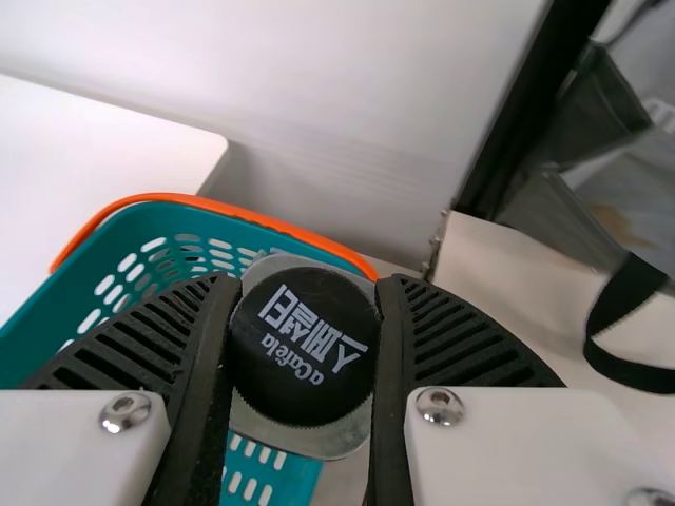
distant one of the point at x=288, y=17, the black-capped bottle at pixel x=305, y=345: the point at x=288, y=17
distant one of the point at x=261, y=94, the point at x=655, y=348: the point at x=261, y=94
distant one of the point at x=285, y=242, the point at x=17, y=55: the point at x=17, y=55
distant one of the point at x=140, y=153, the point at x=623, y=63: the point at x=140, y=153
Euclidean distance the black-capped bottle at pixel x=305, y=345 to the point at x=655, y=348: 45.4 centimetres
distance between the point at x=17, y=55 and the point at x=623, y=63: 96.5 centimetres
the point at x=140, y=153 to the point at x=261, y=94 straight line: 21.8 centimetres
